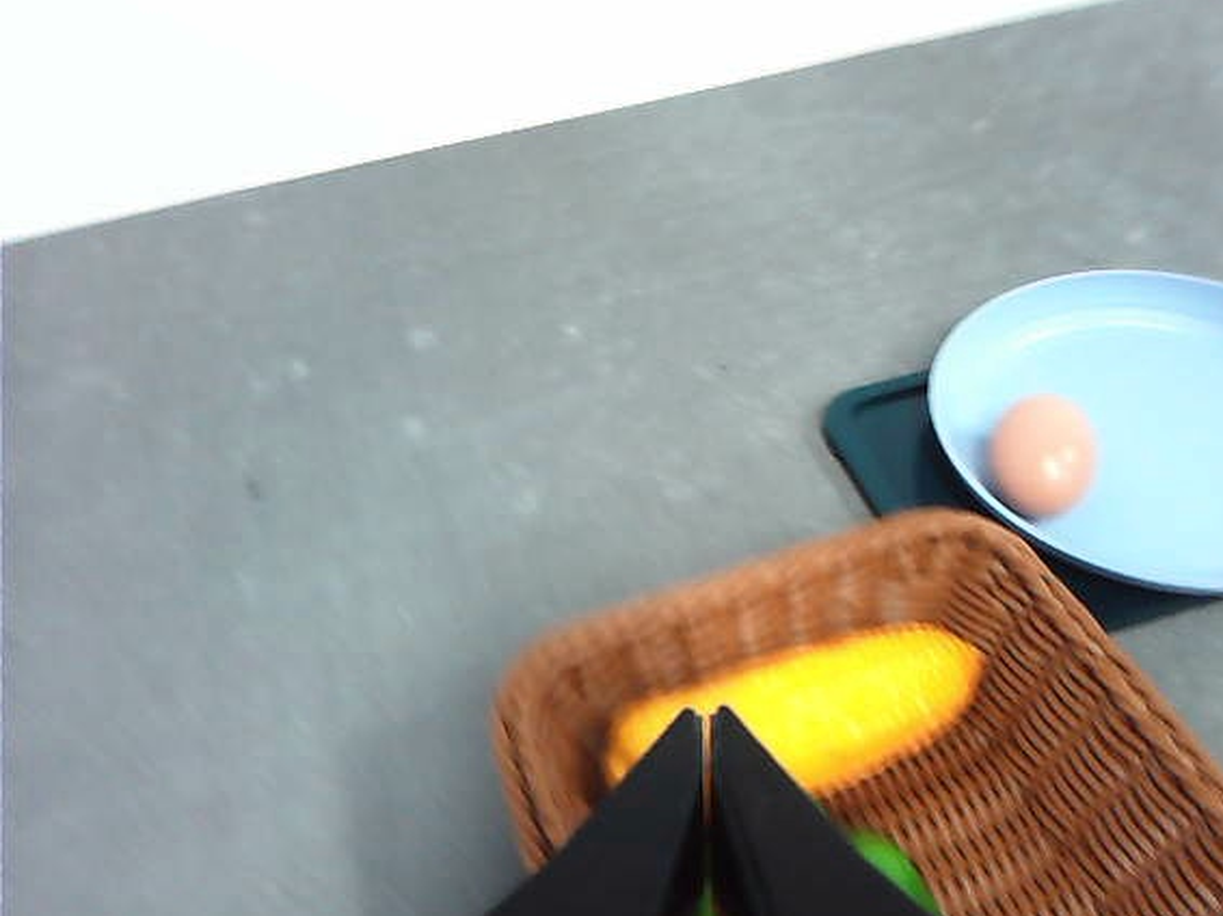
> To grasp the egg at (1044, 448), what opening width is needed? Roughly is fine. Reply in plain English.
Somewhere near 2 inches.
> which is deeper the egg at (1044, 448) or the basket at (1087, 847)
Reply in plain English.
The egg is the more distant one.
